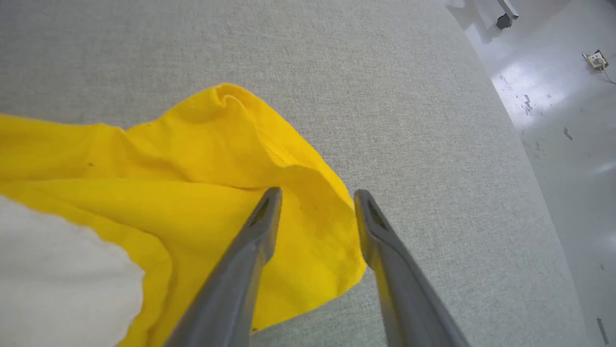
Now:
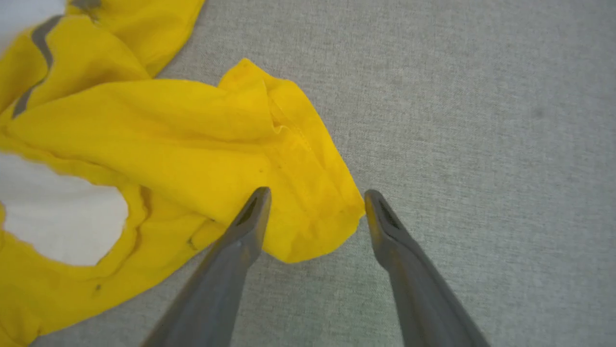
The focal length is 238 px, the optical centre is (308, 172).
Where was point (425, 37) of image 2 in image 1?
[119, 78]
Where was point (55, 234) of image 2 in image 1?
out of view
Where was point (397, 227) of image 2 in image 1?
on the gripper
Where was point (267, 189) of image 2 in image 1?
moved
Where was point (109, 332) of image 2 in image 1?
out of view
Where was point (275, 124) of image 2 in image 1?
moved
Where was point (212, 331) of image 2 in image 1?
on the gripper
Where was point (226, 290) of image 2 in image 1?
on the gripper
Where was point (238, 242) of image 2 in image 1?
on the gripper
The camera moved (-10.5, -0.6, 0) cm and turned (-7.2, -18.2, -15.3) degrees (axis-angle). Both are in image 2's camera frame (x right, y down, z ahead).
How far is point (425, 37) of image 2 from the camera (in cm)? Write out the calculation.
Same point in image 1: (119, 78)
Lens distortion: small
Without the rotation = (119, 78) rotated by (7.2, 18.2, 15.3) degrees = (242, 26)
Shift in x = 242 − 425 = -183 px
Pixels from centre = 242 − 308 = -66 px
Depth = (focal length × move right − pixels from centre × move ahead) ÷ shift = (238 × (-10.5) − (-66) × 0) ÷ (-183) = (-2499 − 0) ÷ (-183) = -2499 ÷ (-183) = 13.7 cm
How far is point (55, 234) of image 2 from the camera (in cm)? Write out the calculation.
Same point in image 1: out of view, so can't triangulate
Depth by eye ≈ 10.0 cm
